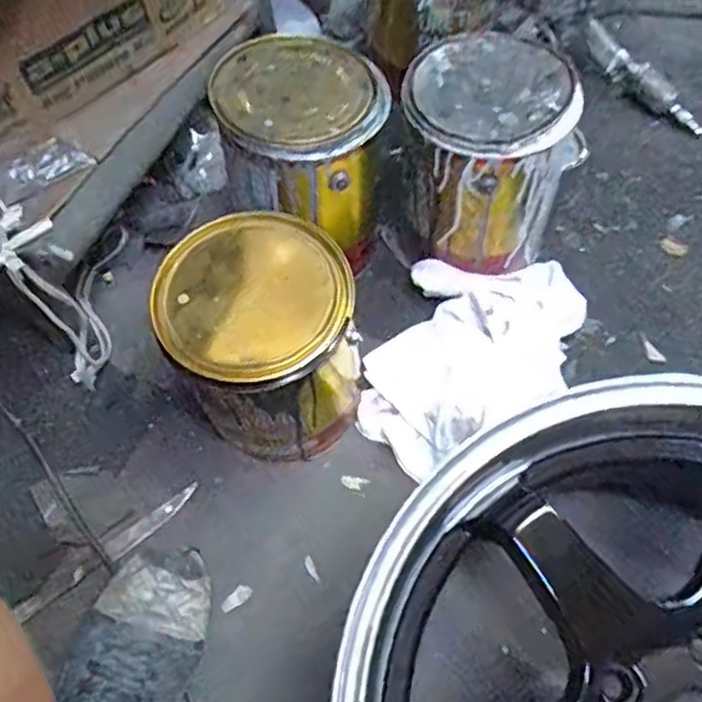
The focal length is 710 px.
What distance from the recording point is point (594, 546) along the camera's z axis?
0.62m

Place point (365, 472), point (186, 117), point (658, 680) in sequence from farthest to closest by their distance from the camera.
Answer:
point (186, 117)
point (365, 472)
point (658, 680)

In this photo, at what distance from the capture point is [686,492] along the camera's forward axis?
608 millimetres

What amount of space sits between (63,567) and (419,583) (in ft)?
1.19

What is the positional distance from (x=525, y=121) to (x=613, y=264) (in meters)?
0.25

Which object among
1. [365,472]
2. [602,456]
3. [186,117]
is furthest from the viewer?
[186,117]

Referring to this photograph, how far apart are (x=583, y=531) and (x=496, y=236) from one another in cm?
29.2

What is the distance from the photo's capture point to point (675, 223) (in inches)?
32.77

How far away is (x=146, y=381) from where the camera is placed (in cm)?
76.8

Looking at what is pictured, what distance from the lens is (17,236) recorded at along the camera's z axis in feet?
1.93

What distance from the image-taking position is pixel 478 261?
74.1 centimetres

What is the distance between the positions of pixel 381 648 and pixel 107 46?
619 millimetres

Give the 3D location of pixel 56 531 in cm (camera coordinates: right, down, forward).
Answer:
(-28.5, 17.4, 68.6)

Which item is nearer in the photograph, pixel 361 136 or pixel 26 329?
pixel 361 136

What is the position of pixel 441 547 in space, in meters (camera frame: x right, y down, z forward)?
(0.065, 0.142, 0.514)

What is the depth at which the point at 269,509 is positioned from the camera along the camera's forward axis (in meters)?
0.70

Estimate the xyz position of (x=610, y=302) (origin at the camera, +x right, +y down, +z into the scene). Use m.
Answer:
(0.285, -0.053, 0.781)

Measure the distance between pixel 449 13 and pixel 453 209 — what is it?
280 mm

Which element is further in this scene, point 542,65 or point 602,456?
point 542,65

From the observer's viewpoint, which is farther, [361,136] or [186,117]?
[186,117]

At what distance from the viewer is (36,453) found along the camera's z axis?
28.68 inches

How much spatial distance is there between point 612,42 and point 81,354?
743 mm

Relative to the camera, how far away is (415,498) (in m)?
0.48
